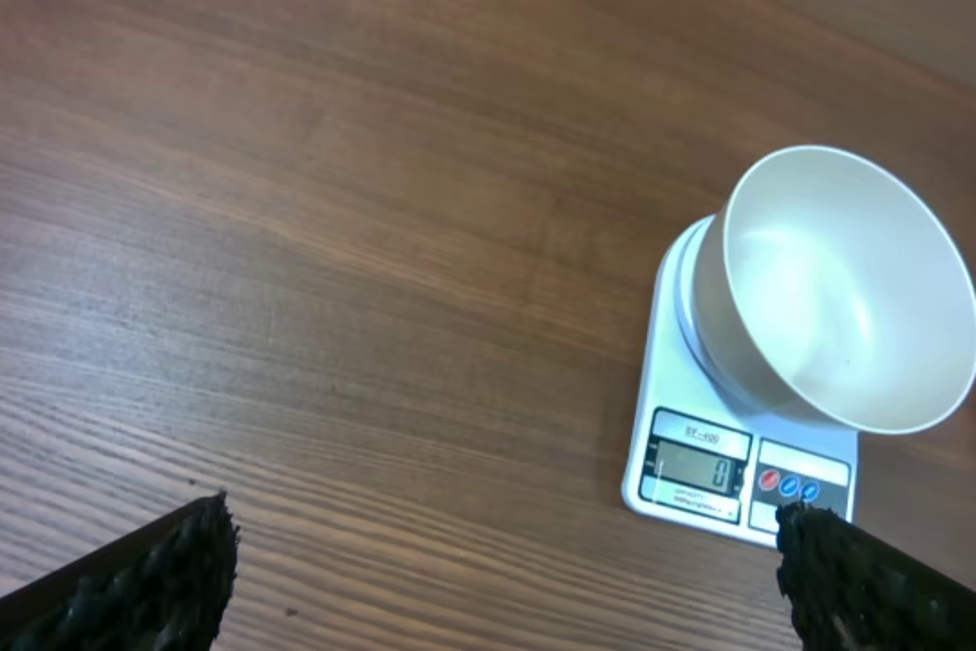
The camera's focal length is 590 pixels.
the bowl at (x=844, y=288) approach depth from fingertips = 11.5 inches
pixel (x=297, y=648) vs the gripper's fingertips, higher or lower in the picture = lower
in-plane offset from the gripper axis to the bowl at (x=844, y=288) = right: 8.5 inches, then down: 3.0 inches
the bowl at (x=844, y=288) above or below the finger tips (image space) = above
